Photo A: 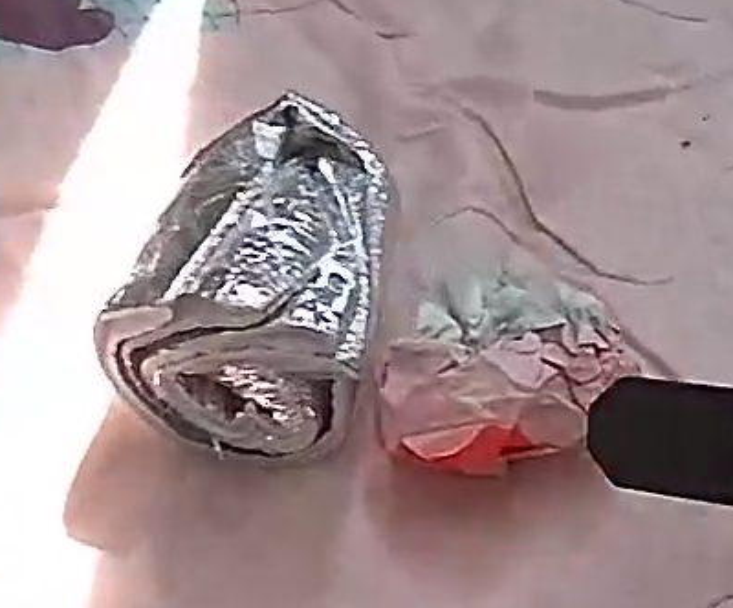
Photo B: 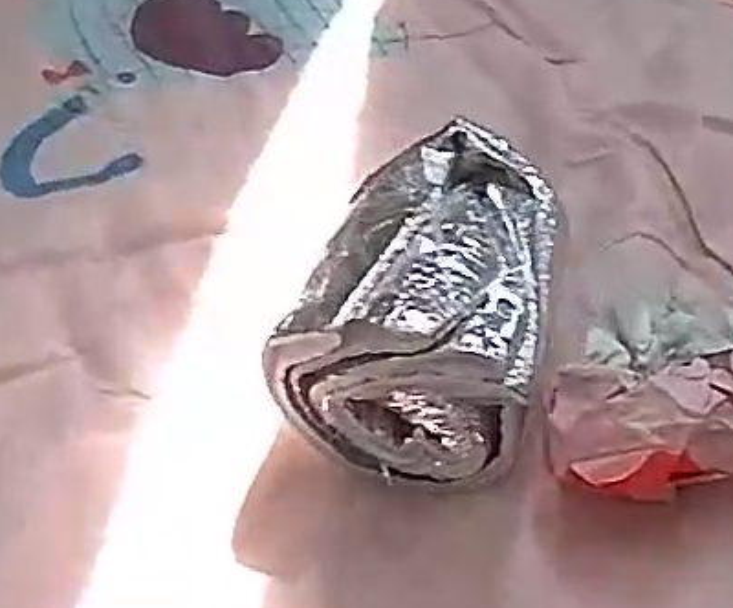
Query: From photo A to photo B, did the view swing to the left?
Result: Yes.
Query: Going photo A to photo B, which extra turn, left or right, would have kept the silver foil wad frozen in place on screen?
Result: Right.
